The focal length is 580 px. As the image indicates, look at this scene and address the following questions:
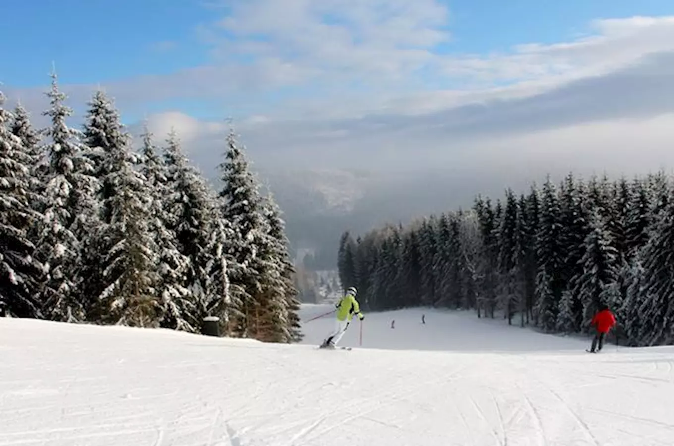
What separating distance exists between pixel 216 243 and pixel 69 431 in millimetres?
21635

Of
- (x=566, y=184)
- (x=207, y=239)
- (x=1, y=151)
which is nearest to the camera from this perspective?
(x=1, y=151)

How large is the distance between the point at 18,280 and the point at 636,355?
72.1ft

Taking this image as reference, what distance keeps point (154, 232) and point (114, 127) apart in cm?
508

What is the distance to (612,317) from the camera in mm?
20984

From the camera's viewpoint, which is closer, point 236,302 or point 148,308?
point 148,308

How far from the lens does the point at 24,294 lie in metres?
23.6

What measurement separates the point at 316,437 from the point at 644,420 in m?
5.09

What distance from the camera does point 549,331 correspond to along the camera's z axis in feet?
175

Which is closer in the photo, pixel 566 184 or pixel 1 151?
pixel 1 151

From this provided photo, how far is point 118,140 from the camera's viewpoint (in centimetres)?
2594

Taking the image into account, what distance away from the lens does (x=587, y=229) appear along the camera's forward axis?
4859cm

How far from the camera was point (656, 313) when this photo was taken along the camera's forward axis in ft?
117

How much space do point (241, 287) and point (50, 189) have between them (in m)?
10.7

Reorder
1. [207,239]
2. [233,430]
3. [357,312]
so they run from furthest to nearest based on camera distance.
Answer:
[207,239] > [357,312] > [233,430]

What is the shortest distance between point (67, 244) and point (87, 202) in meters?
1.94

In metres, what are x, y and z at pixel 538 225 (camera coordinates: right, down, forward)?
(19.51, 0.26, 56.41)

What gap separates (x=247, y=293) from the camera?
31359 mm

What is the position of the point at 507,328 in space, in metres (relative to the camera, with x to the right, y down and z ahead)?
(17.54, 10.85, 60.16)

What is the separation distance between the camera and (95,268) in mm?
25953

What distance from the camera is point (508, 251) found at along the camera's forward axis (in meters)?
63.7

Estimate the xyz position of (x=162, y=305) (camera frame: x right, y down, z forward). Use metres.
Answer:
(-8.04, 3.78, 26.94)

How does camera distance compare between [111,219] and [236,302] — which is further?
[236,302]
